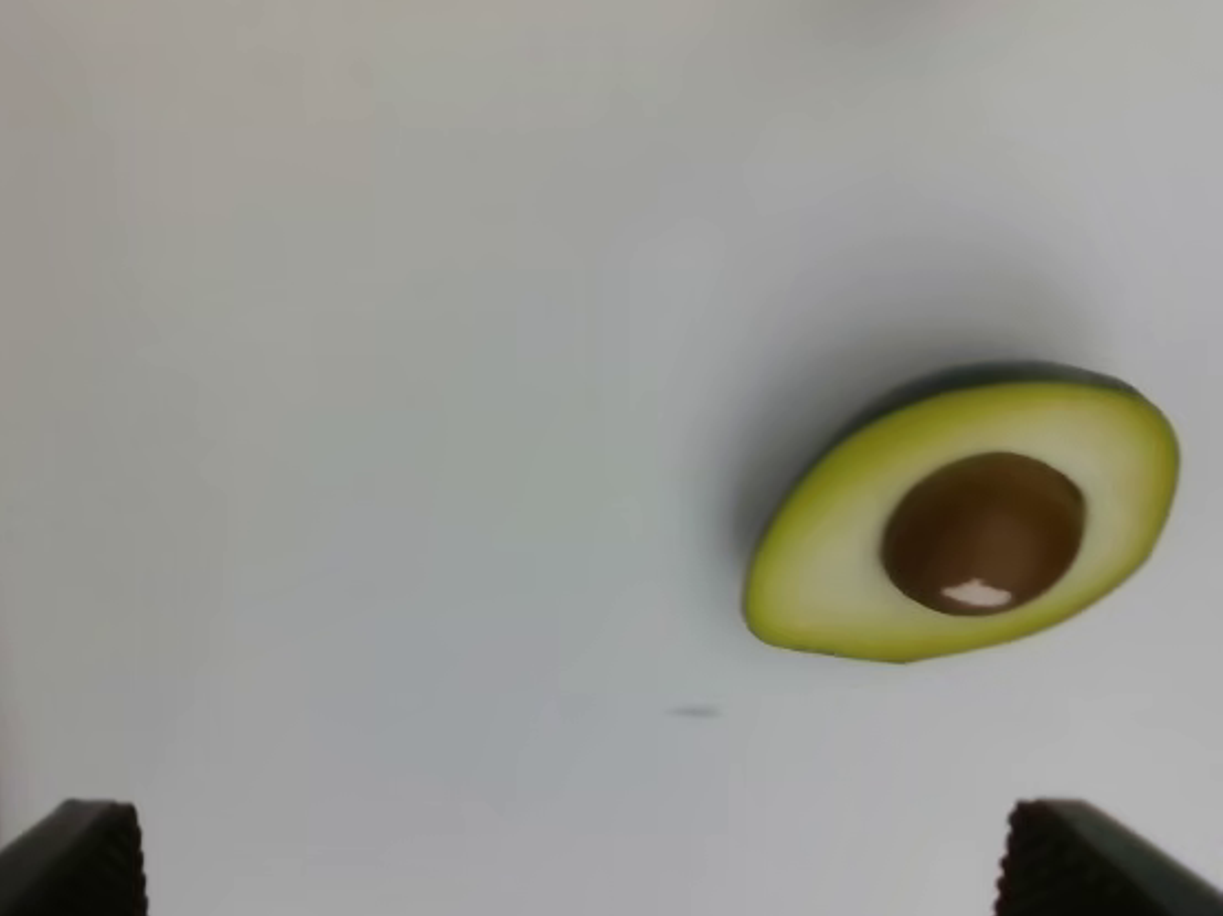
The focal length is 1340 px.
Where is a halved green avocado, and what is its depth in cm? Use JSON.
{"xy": [998, 493], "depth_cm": 26.4}
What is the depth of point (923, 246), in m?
0.29
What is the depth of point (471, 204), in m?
0.30
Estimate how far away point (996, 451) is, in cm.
26.6
